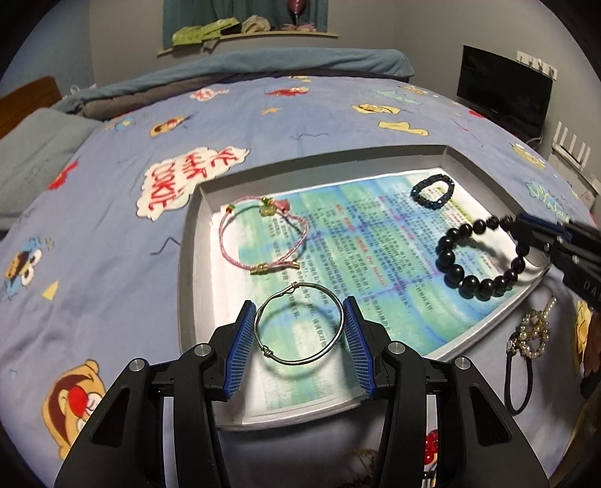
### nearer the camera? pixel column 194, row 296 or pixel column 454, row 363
pixel column 454, row 363

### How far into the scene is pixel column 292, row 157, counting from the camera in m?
0.271

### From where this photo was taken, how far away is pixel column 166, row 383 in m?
0.061

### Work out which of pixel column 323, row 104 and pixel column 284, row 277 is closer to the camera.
pixel column 284, row 277

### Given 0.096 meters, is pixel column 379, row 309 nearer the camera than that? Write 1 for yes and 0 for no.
0

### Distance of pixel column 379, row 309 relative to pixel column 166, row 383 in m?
0.126

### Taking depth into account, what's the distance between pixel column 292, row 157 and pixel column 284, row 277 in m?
0.172

